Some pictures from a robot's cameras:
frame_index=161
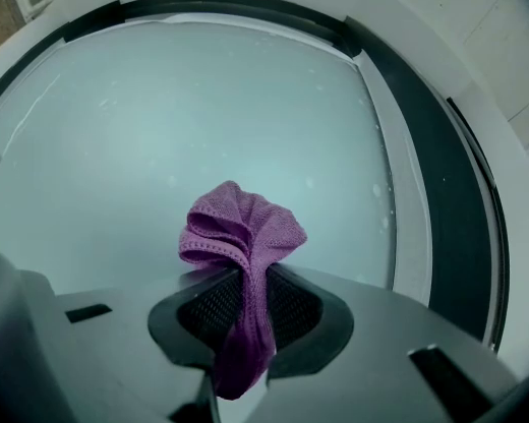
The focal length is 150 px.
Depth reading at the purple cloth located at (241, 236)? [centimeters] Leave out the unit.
10.3
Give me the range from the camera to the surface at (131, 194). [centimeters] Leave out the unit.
11.8
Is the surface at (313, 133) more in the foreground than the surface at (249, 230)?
No.
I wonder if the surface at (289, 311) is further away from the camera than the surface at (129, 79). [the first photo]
No.
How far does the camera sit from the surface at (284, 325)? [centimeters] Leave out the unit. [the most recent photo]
8.4
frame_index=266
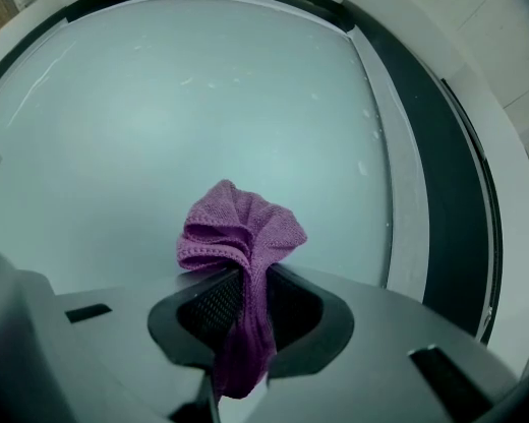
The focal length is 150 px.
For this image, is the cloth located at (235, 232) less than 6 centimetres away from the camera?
No.
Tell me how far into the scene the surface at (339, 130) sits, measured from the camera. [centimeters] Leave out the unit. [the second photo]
17.8
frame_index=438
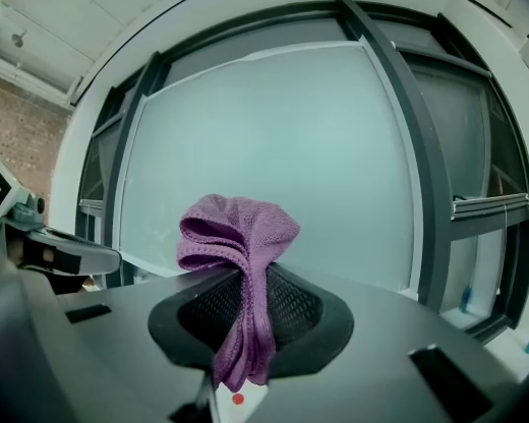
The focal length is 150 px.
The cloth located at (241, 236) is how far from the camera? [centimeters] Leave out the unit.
10.2
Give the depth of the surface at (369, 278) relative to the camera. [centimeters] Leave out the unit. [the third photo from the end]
15.0
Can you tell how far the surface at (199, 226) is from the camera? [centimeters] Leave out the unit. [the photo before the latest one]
9.9
